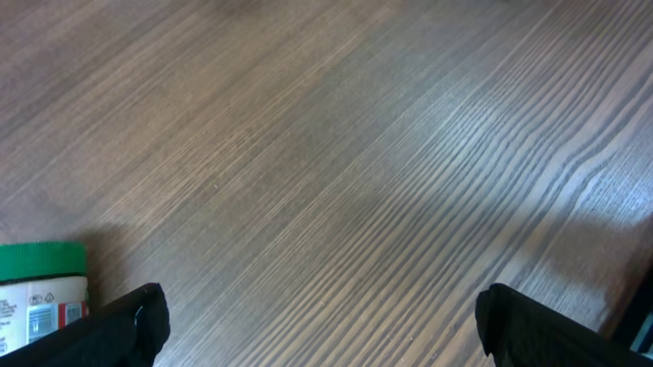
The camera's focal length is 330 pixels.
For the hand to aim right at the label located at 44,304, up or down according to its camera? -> In the gripper's camera frame, the direction toward the label located at 44,304 is down.
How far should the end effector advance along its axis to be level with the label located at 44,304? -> Along the tool axis, the label located at 44,304 sits beyond the tool tip by 80 mm.
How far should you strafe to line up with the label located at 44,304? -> I need to move sideways to line up with the label located at 44,304, and the move is 176 mm to the left.
